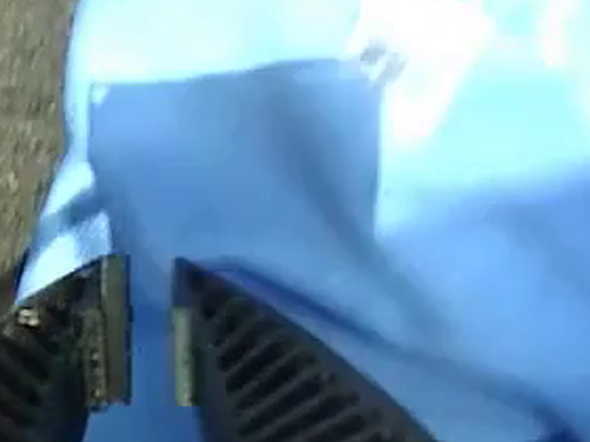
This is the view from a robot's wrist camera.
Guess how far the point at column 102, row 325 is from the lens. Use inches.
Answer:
4.9in
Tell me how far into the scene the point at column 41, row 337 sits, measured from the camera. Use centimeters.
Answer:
11.4cm
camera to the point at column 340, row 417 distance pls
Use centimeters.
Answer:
10.3cm
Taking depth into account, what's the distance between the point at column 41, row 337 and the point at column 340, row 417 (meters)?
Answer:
0.037m
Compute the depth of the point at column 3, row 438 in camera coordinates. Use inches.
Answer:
3.8in
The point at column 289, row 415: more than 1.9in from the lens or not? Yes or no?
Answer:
yes
